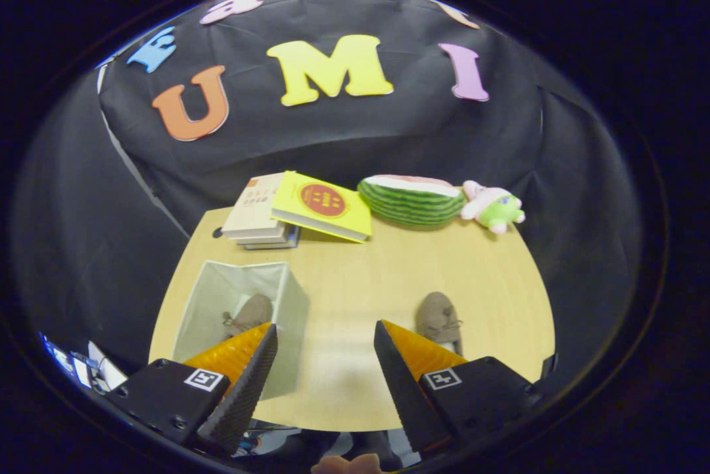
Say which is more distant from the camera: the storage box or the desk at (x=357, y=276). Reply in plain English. Farther: the desk
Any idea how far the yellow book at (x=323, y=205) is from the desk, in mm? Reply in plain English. Best guess: 224 mm.
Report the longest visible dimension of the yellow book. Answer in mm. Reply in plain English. It measures roughly 264 mm.
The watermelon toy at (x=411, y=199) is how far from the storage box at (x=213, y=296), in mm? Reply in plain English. Close to 522 mm.
